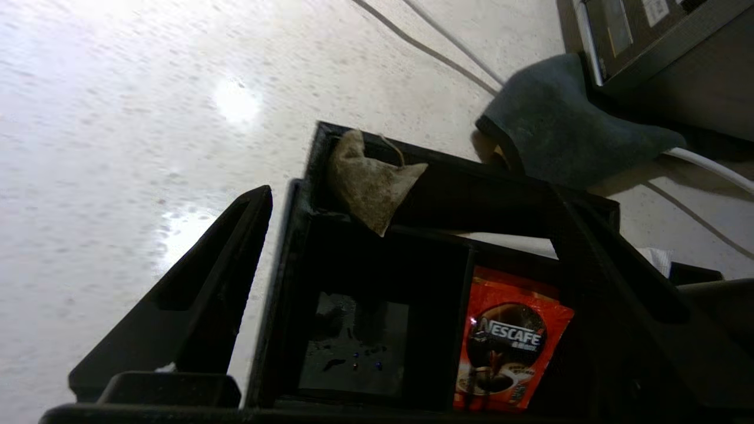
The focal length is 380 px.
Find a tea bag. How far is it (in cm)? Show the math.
Pixel: (370, 184)
Endpoints: (331, 153), (403, 200)
Apparent span = sqrt((403 - 331)^2 + (200 - 153)^2) = 86 px
True span ≈ 3.6 cm
Distance from the camera = focal length * true span / apparent span = 380 * 3.6 / 86 = 15.9 cm
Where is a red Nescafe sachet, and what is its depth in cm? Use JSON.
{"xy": [512, 347], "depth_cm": 20.0}
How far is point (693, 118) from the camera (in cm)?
32.1
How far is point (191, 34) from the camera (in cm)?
26.4
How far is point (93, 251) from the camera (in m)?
0.20
